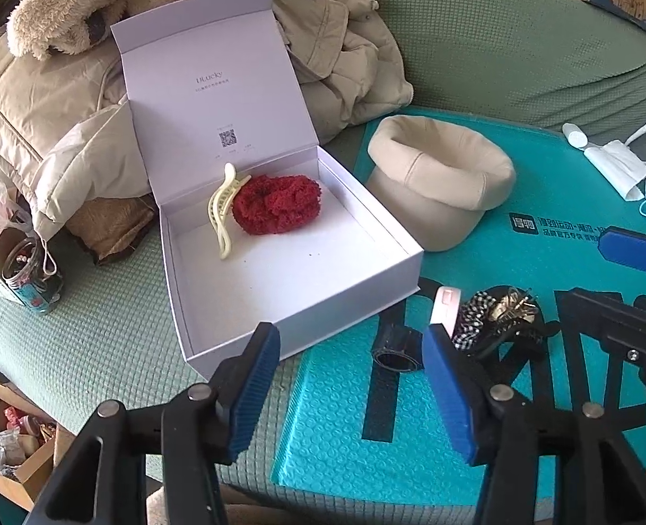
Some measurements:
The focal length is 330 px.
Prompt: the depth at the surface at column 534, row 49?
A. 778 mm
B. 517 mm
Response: B

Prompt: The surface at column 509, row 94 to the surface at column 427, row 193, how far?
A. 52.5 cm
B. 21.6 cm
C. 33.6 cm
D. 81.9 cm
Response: A

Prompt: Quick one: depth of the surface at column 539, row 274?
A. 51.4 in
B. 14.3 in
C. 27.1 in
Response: B

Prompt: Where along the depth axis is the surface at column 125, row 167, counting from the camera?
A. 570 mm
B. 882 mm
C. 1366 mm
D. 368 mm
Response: D

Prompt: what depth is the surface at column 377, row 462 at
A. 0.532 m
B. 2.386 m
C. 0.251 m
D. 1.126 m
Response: C

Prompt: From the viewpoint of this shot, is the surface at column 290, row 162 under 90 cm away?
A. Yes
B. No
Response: A

